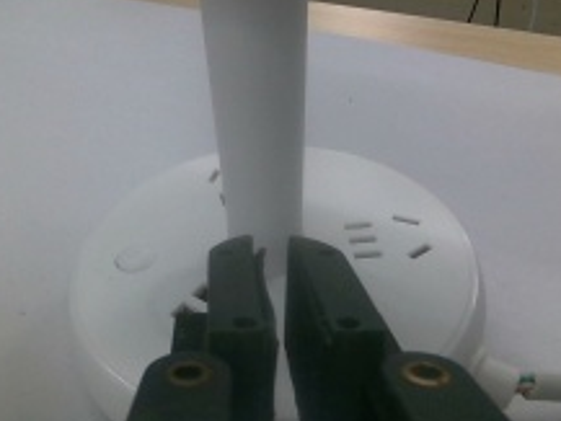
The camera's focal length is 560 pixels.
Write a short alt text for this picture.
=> A robot gripper reaching toward a white column on a round base.
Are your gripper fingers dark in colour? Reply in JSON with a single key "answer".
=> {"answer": "yes"}
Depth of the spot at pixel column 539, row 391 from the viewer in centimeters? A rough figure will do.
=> 14
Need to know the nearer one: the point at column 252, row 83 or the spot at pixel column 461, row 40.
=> point at column 252, row 83
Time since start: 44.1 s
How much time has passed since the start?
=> 44.1 s
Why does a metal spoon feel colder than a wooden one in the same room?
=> Metal conducts heat away from your hand faster than wood does.
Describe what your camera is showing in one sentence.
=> Dark gripper fingers are in front of a white object with a round base and an upright column, standing on a pale surface.
